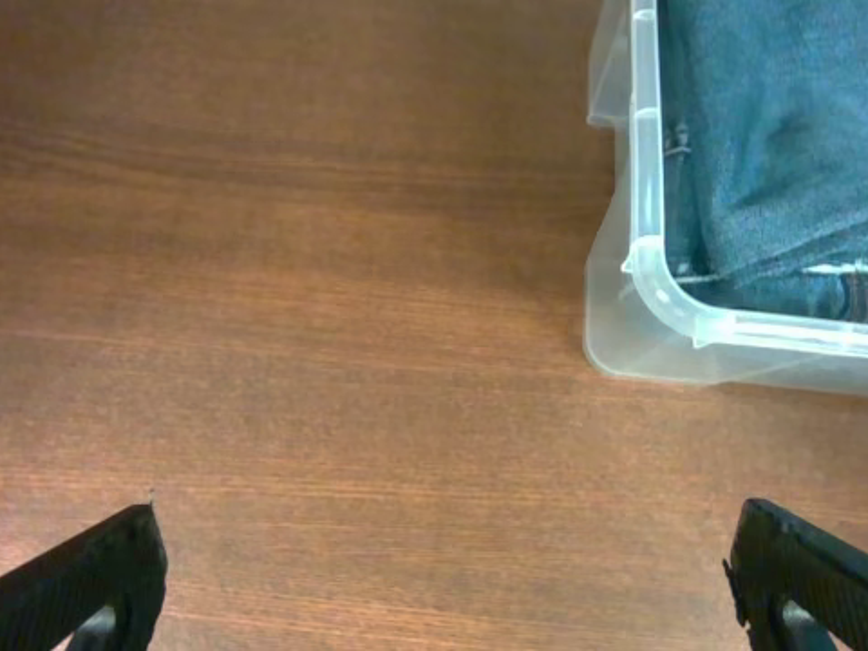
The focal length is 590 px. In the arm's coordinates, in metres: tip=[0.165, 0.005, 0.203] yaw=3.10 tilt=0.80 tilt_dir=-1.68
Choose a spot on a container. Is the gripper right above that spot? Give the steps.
Container: pixel (666, 337)
Spot straight below the gripper: (421, 534)
Gap right in the image ~ 0.084 m
Gap up in the image ~ 0.069 m
Image right, in the arm's axes = (cos(yaw), sin(yaw)) = (cos(3.10), sin(3.10)) = (-0.999, 0.042)
Image up, in the arm's axes = (-sin(yaw), cos(yaw)) = (-0.042, -0.999)
Move = gap right * image right + gap up * image up = 0.084 * (-0.999, 0.042) + 0.069 * (-0.042, -0.999) = (-0.087, -0.065) m
New position = tip + move = (0.165, 0.005) + (-0.087, -0.065) = (0.078, -0.060) m
Distance to move = sqrt((-0.087)**2 + (-0.065)**2) = 0.109 m
Lined up (within 0.02 m)? 0.109 >= 0.02, so no
